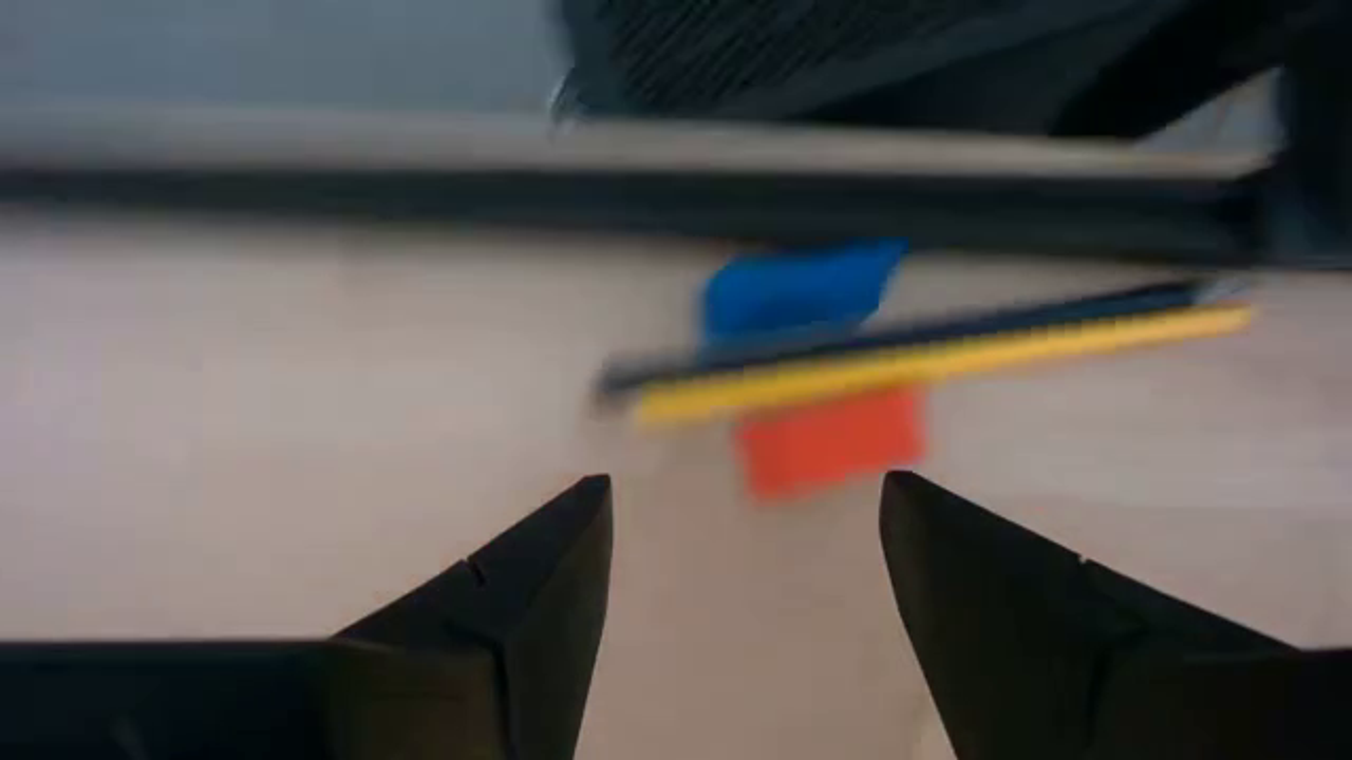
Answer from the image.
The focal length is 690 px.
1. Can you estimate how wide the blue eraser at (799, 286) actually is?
0.022 metres
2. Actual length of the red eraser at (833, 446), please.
0.050 metres
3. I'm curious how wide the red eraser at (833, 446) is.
0.022 metres
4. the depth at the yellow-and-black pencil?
0.179 metres
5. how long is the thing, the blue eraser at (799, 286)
0.048 metres
